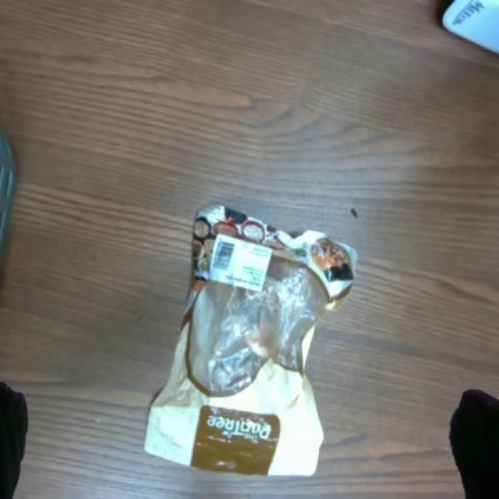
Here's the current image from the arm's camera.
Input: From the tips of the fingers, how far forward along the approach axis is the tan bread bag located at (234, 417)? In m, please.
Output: around 0.204 metres
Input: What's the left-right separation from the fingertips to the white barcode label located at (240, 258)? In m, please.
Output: right: 0.004 metres
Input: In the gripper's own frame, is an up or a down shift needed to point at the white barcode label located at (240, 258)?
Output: down
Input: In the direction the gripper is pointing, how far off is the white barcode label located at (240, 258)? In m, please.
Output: around 0.266 metres
